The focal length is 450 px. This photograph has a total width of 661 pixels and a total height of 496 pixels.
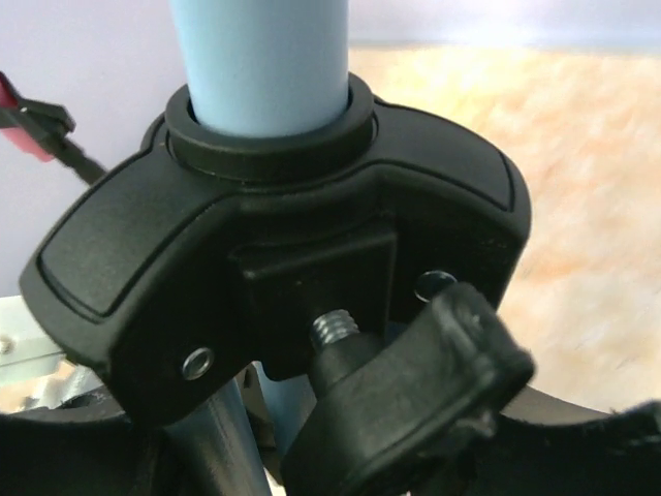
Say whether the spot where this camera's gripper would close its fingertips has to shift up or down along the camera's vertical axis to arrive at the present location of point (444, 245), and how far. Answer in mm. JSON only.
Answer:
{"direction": "up", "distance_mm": 22}

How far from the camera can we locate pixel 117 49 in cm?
63.8

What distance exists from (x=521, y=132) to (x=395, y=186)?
0.410m

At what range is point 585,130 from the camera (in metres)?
0.401

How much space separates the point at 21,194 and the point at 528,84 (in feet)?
2.104

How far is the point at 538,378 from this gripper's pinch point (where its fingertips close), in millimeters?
226

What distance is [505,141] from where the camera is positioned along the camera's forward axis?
431mm

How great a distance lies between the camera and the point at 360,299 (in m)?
0.074

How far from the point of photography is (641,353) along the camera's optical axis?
0.949 feet

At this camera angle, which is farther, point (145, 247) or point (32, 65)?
point (32, 65)

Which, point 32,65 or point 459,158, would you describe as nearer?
point 459,158

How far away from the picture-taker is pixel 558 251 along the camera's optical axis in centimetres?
35.0

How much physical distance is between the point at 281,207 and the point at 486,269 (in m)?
0.039

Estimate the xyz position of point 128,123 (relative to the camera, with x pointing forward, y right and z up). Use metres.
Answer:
(0.678, -0.307, 0.189)

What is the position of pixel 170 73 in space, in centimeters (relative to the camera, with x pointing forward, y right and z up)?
(70.9, -25.4, 27.7)

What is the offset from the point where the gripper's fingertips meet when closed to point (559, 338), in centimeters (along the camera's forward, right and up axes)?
(16.6, 16.6, -4.3)

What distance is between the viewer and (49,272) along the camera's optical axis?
0.066 m

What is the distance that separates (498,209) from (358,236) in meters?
0.026

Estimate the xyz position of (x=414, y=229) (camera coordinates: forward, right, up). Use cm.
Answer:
(7.5, 1.4, 0.3)

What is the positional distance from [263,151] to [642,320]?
0.329 meters

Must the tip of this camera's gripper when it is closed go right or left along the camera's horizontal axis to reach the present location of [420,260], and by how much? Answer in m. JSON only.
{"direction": "right", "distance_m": 0.019}

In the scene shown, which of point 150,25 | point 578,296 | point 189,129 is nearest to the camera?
point 189,129

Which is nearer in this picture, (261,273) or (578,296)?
(261,273)

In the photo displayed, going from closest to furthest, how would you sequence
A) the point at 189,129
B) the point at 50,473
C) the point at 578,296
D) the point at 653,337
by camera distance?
the point at 50,473 → the point at 189,129 → the point at 653,337 → the point at 578,296

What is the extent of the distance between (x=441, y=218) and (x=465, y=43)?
0.542m

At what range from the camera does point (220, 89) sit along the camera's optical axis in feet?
0.219

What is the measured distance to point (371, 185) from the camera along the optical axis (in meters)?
0.071
